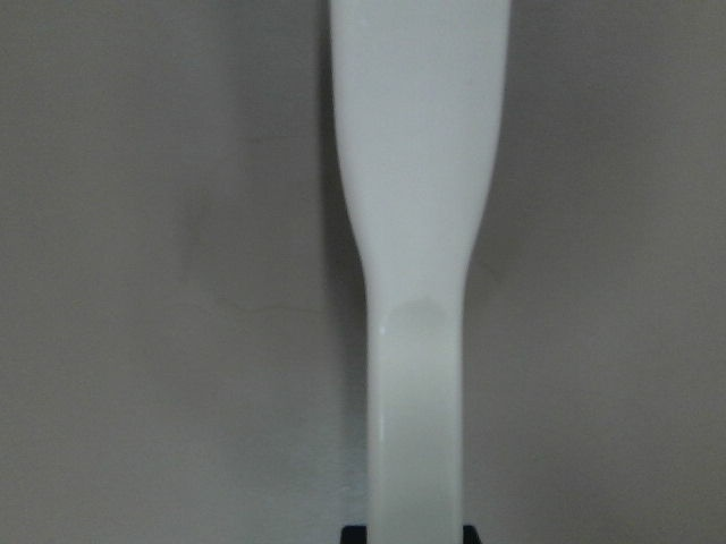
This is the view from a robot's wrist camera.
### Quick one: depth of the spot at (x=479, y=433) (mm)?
Roughly 236 millimeters from the viewpoint.

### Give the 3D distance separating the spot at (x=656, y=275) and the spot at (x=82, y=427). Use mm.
Approximately 260 millimeters.

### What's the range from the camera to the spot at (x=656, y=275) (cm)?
Approximately 21.9 centimeters.

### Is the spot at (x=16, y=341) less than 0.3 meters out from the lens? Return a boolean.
True

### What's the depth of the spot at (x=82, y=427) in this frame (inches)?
Its depth is about 9.3 inches.

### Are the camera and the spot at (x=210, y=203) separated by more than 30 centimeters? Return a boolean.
False

